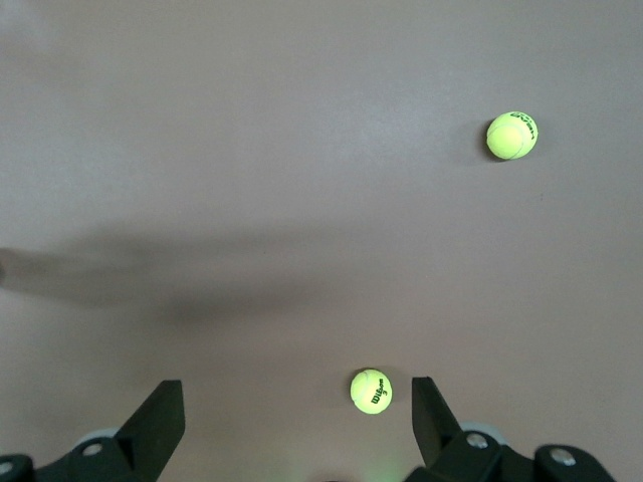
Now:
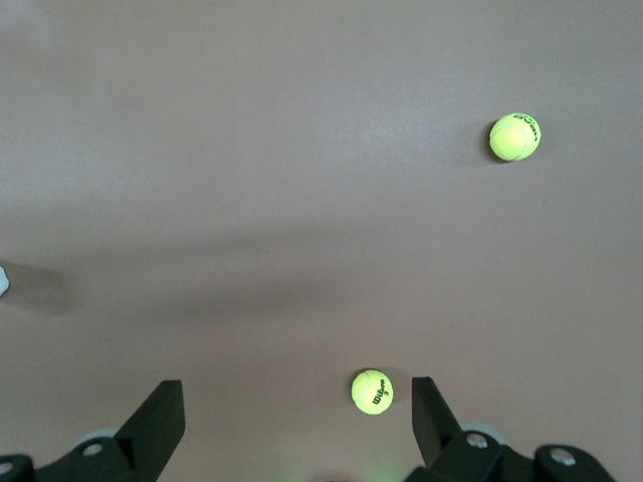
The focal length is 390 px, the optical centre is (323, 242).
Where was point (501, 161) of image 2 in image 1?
[499, 159]
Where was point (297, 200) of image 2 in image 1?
[295, 200]
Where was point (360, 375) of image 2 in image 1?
[359, 374]
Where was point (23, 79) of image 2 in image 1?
[20, 81]
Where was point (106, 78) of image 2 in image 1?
[103, 80]
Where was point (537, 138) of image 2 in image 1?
[534, 136]
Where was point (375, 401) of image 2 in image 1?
[374, 400]
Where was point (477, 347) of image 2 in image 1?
[476, 346]
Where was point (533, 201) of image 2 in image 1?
[531, 199]
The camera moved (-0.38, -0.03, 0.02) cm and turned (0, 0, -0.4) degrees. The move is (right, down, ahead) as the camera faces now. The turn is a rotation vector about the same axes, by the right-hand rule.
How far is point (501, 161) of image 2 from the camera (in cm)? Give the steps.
Same point in image 1: (499, 159)
Lens distortion: small
Without the rotation = (499, 159) rotated by (0, 0, 0.4) degrees = (500, 160)
Disparity in x = 500 - 501 = -1 px, too small to triangulate
Depth: about 59.9 cm
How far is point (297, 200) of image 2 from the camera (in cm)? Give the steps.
Same point in image 1: (295, 200)
Lens distortion: small
Without the rotation = (295, 200) rotated by (0, 0, 0.4) degrees = (295, 200)
Disparity in x = 295 - 297 = -2 px, too small to triangulate
Depth: about 62.3 cm
